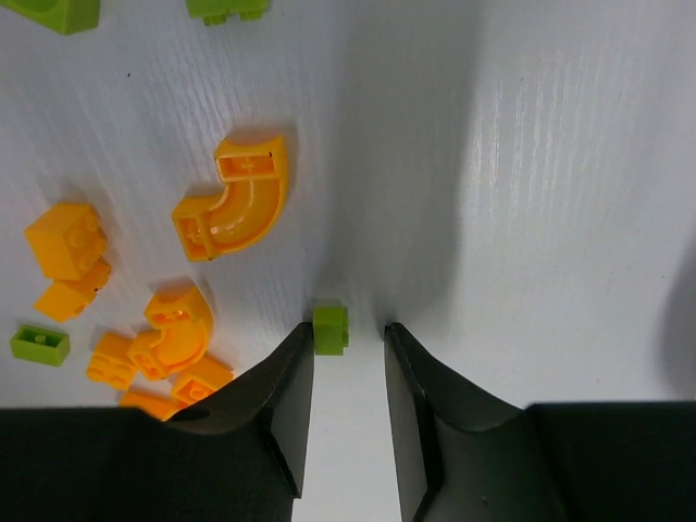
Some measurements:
- how far away is the point at (312, 199) from the camera in this shot
Options: 25.2 centimetres | 11.9 centimetres
- 11.9 centimetres
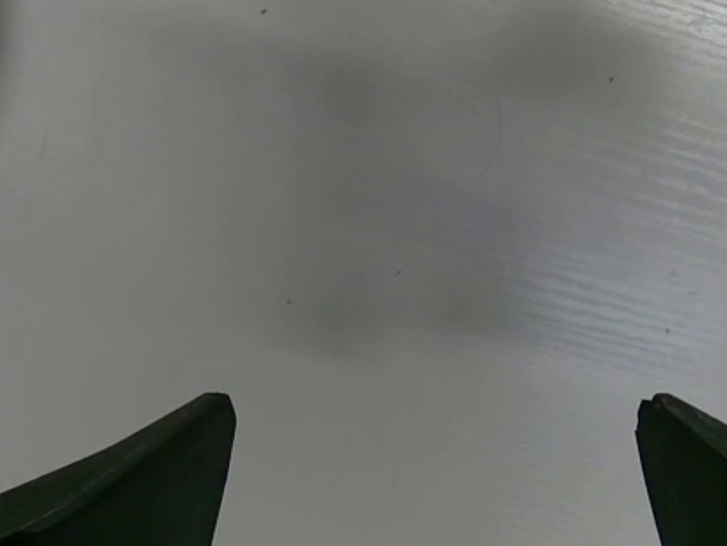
- how far away is the point at (374, 43) from the camera in this shot
Options: 5.9 centimetres | 20.4 centimetres | 11.0 centimetres | 3.2 centimetres
- 20.4 centimetres
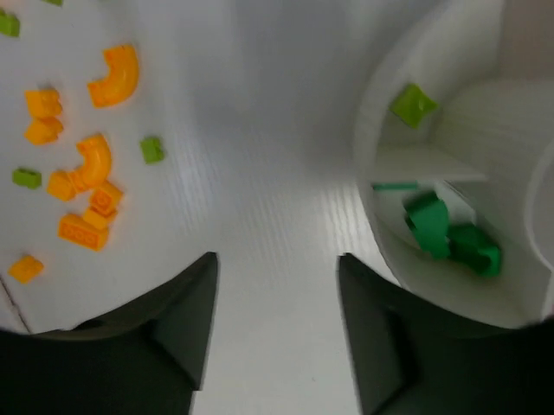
- how far away is the point at (272, 349) from the camera in this shot
Options: 53.3 centimetres | 27.4 centimetres
- 27.4 centimetres
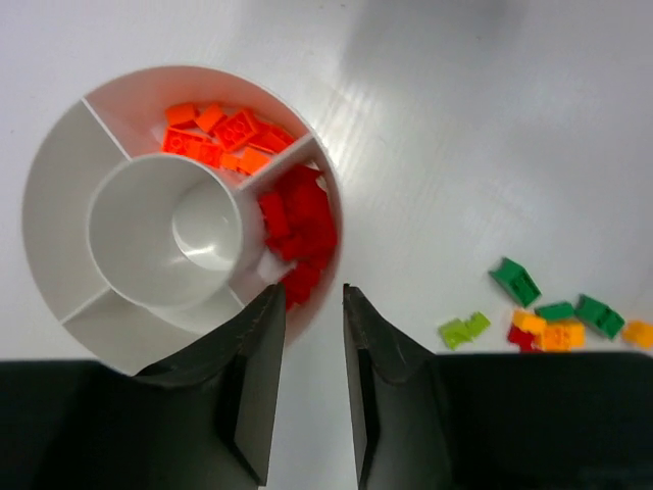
- how far away is the point at (323, 130) from the camera in this shot
Options: 38.7 centimetres | 27.0 centimetres | 55.6 centimetres | 18.8 centimetres
- 27.0 centimetres
